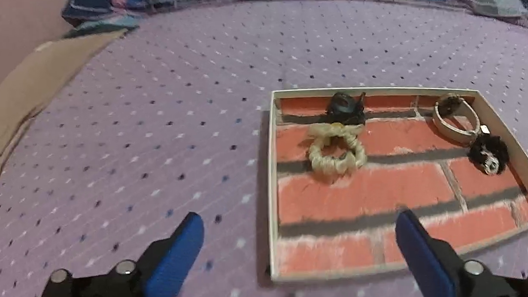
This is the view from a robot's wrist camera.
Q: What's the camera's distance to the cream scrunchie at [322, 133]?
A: 11.7 inches
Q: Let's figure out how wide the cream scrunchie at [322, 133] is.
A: 2.5 inches
